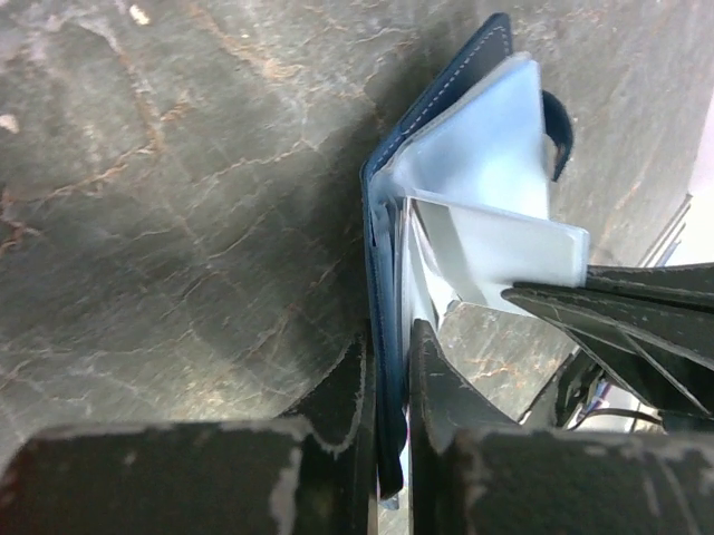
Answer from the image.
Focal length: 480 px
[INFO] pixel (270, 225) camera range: 136 mm
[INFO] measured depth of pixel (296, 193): 139 mm
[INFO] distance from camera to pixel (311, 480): 46 mm
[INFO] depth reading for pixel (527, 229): 138 mm
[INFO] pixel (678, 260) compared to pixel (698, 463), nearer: pixel (698, 463)
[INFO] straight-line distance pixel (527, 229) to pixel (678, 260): 673 mm
